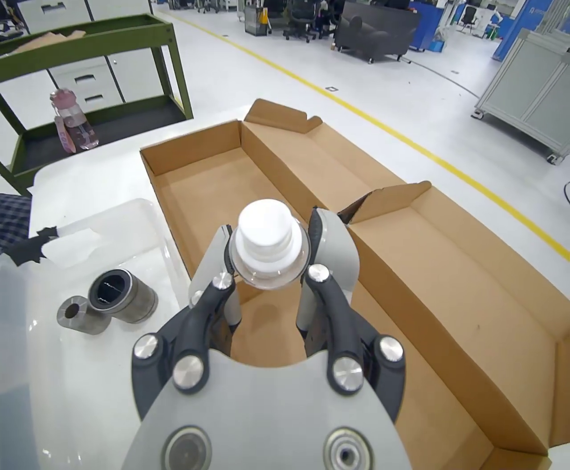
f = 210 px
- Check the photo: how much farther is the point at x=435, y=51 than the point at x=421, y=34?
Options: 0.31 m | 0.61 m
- 0.61 m
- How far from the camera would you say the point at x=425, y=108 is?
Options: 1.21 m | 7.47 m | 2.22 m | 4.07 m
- 2.22 m
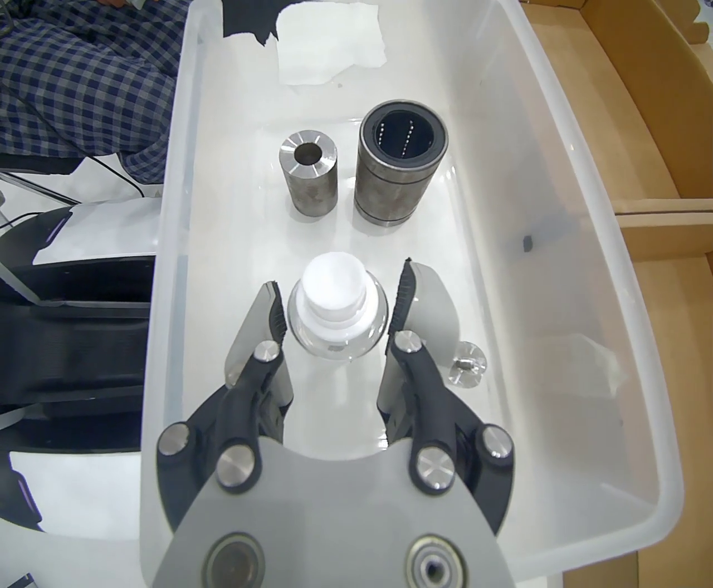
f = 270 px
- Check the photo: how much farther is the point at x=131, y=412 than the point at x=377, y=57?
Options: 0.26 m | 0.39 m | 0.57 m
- 0.26 m
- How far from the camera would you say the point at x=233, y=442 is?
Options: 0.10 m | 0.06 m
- 0.06 m
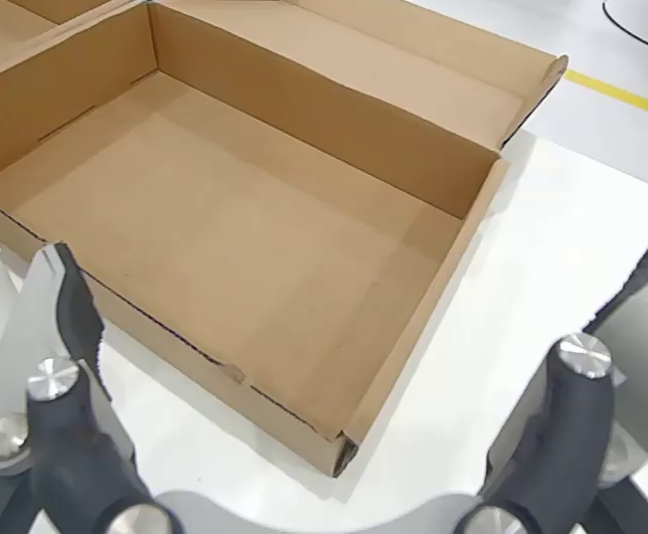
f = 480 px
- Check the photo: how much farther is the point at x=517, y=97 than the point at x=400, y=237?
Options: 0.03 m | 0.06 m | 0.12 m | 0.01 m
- 0.12 m
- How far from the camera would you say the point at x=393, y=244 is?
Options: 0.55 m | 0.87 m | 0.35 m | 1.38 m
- 0.35 m
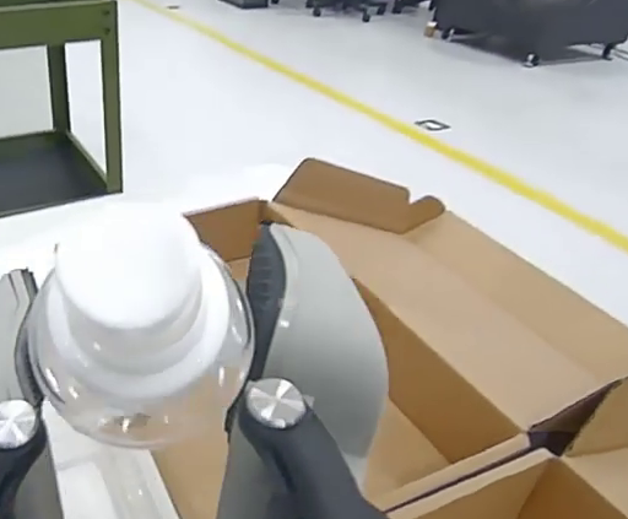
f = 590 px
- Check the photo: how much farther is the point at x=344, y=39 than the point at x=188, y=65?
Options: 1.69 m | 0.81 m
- 0.81 m
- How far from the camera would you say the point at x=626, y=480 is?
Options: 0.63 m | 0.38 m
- 0.38 m
